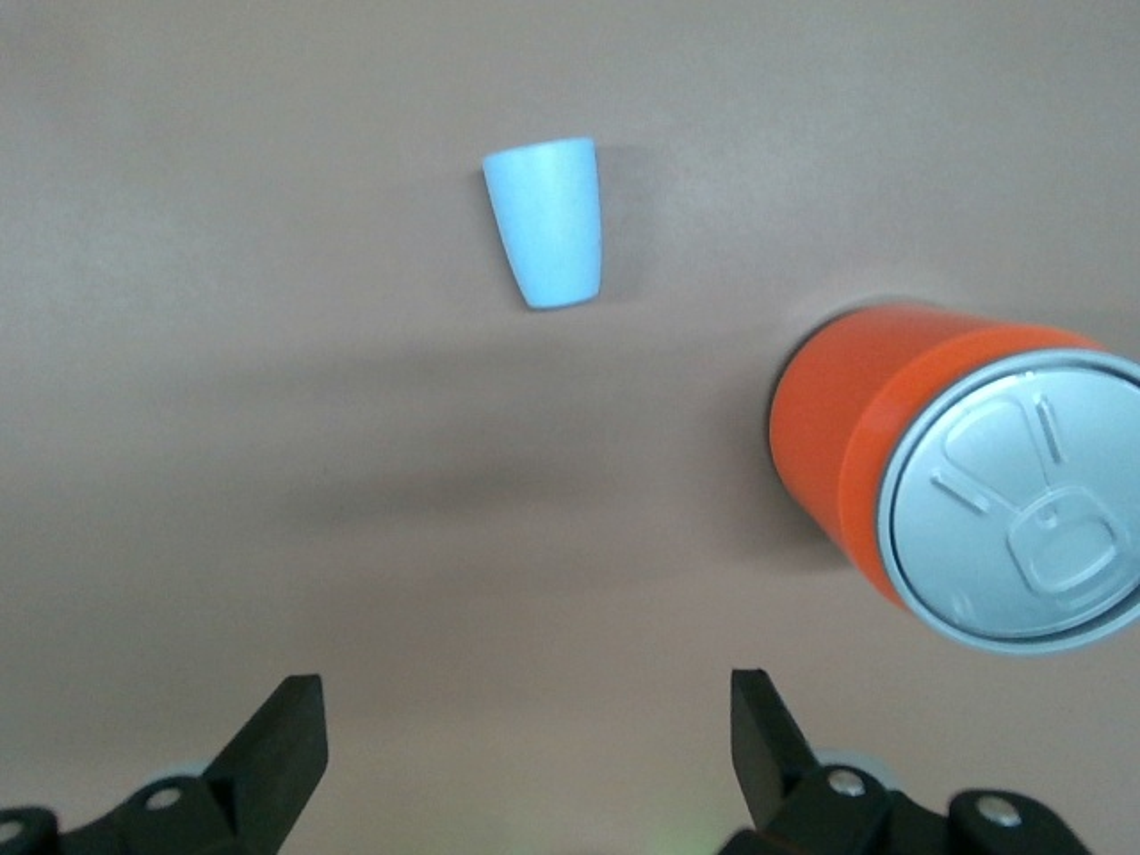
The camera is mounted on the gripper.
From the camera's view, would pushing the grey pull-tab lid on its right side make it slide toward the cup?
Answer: yes
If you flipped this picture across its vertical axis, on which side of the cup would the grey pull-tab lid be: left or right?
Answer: left
